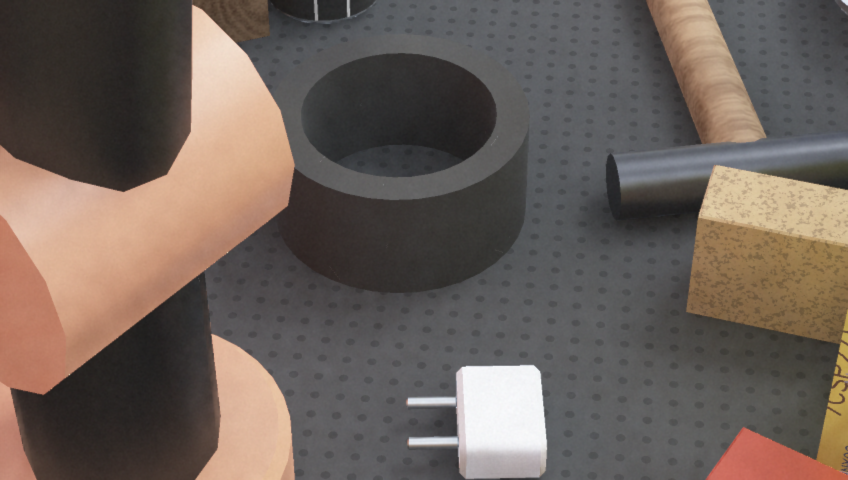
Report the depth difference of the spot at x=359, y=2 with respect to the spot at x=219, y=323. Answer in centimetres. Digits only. 13.3
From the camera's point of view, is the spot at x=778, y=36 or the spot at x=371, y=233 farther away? spot at x=778, y=36
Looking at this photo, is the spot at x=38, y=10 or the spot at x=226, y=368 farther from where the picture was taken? spot at x=226, y=368
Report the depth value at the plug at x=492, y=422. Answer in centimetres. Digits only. 66.3
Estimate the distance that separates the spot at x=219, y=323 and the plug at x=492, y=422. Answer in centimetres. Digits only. 12.2
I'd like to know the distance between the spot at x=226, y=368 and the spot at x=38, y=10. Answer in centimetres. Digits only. 21.5
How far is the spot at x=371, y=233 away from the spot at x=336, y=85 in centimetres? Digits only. 8.0
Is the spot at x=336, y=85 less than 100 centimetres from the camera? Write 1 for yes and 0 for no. 1
